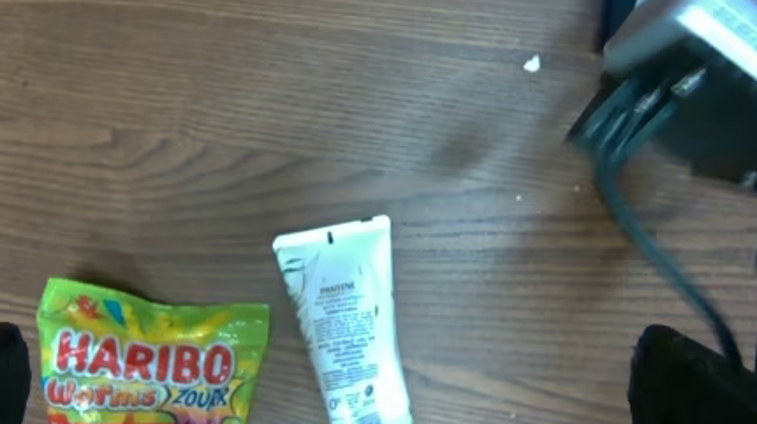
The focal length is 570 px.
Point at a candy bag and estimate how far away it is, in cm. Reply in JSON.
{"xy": [148, 365], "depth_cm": 34.4}
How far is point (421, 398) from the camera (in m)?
0.37
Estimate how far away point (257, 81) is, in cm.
39.2
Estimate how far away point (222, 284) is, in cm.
38.2
